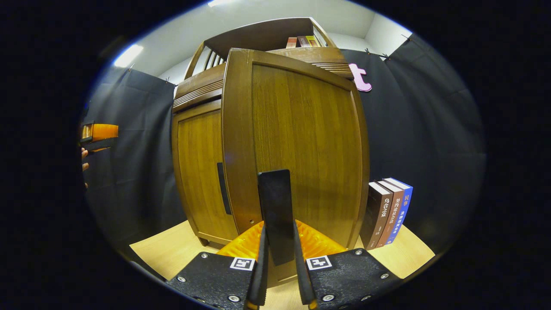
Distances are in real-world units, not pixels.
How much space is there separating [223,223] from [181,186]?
19.4cm

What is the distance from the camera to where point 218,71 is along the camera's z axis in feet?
1.005

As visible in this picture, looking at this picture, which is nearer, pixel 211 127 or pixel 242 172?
pixel 242 172

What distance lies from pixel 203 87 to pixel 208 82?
0.022 metres

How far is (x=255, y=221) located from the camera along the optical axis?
0.483 ft

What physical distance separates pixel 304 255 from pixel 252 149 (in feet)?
0.416

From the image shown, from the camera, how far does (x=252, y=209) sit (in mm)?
148

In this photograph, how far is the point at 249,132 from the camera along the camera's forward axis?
14.8cm

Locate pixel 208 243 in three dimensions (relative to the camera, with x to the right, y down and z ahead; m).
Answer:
(-0.313, 0.439, 0.453)

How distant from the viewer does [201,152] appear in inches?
13.21

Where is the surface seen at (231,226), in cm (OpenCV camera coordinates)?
(-13.4, 22.9, 34.8)

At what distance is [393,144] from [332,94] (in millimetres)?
738

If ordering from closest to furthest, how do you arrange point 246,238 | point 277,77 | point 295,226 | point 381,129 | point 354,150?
1. point 246,238
2. point 295,226
3. point 277,77
4. point 354,150
5. point 381,129

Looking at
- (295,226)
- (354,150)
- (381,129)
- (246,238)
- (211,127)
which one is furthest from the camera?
(381,129)

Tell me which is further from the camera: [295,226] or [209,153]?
[209,153]

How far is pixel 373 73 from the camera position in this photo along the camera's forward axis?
60.7cm

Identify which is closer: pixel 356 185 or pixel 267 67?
pixel 267 67

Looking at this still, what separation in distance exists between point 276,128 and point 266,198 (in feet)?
0.314

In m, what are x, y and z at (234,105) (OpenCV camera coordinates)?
(-0.047, -0.067, 0.138)

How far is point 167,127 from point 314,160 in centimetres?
110.2

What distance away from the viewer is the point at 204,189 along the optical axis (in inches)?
13.73

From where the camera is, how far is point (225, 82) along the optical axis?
0.423 ft

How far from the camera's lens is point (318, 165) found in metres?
0.200
